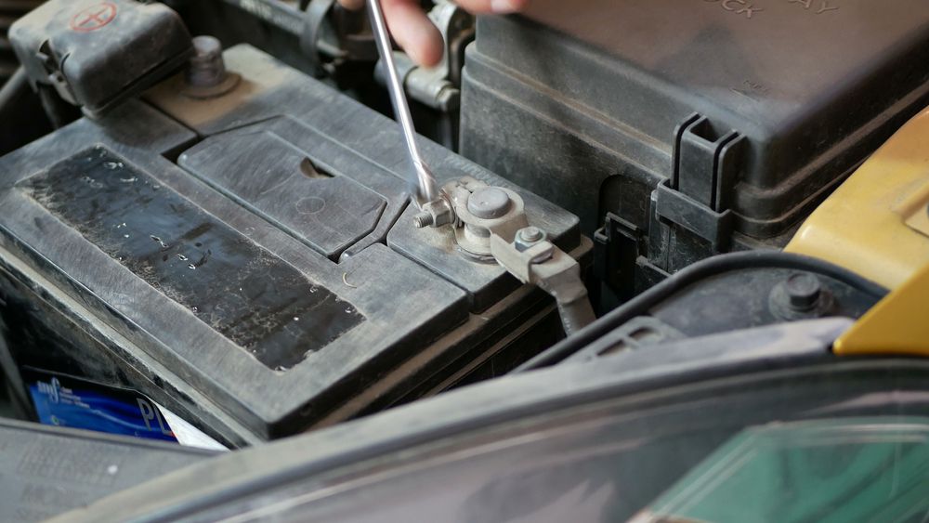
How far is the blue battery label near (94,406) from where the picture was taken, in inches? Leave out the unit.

27.8

